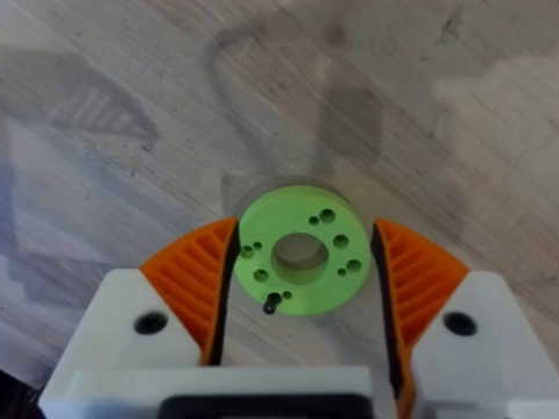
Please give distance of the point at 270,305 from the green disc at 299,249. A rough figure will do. 4 centimeters
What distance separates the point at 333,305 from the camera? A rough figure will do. 28 centimeters
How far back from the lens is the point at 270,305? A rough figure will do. 28 centimeters
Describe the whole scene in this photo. A gripper with two orange ribbed fingers on white mounts reaches toward a round, light green piece with a large central hole and several smaller holes around it. The piece rests on a worn, wood-grained surface crossed by soft shadows. A small dark object sits at the near edge of the green piece.
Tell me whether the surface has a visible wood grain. Yes, it does.
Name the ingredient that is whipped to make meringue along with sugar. Egg whites
